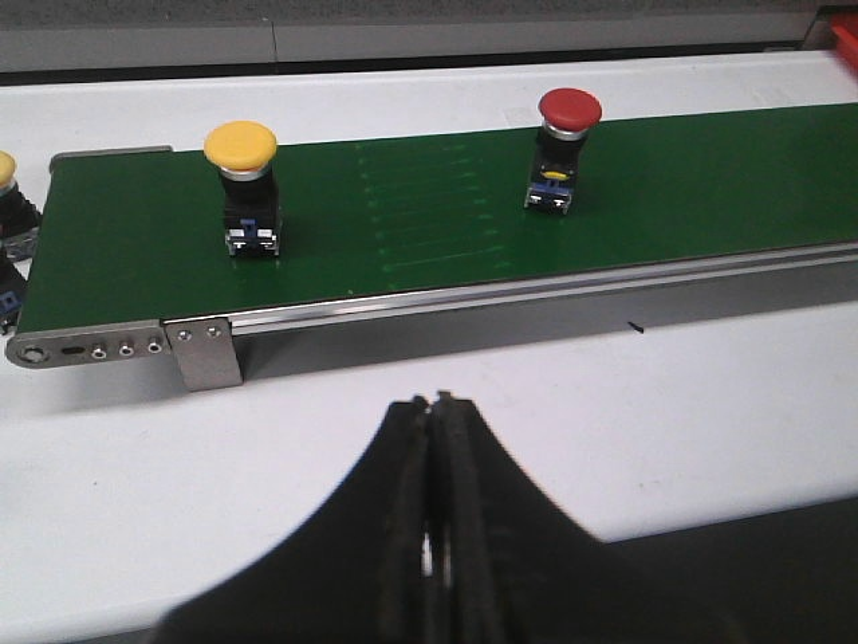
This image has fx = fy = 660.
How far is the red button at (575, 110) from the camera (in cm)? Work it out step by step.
Physical size: about 3.5 cm
Endpoints: (540, 110), (601, 110)
Size in the image = 601 - 540 = 61 px
Distance from the camera = focal length * physical size / size in the image = 660 * 3.5 / 61 = 37.9 cm
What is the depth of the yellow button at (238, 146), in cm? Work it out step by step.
Physical size: about 3.6 cm
Endpoints: (204, 146), (276, 146)
Size in the image = 276 - 204 = 72 px
Distance from the camera = focal length * physical size / size in the image = 660 * 3.6 / 72 = 33.0 cm
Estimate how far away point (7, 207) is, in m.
0.443
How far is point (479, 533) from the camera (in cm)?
7.5
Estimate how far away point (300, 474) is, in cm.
38.6
